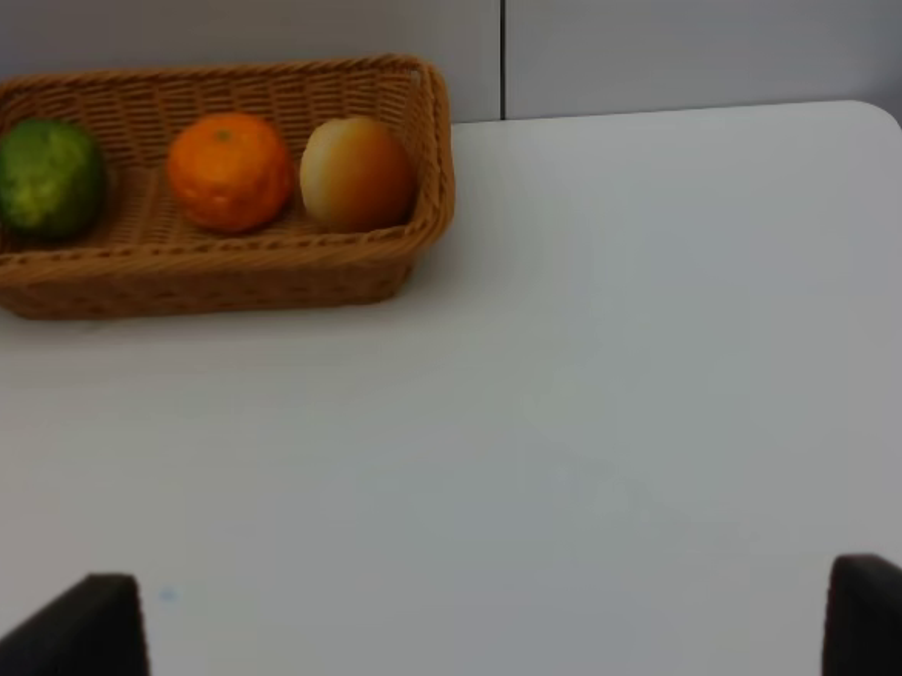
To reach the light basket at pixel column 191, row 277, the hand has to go left.
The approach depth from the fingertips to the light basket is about 0.39 meters.
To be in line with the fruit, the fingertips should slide 0.06 meters to the left.
